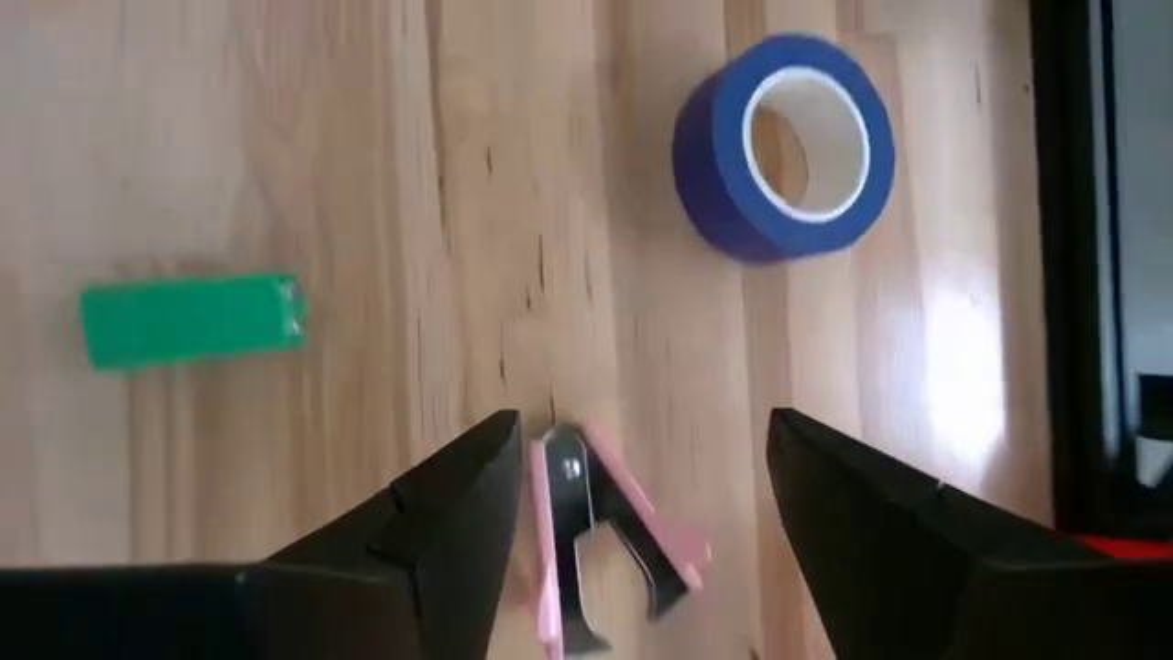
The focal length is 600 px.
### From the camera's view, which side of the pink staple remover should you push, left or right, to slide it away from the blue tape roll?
right

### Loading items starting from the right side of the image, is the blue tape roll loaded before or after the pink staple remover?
before

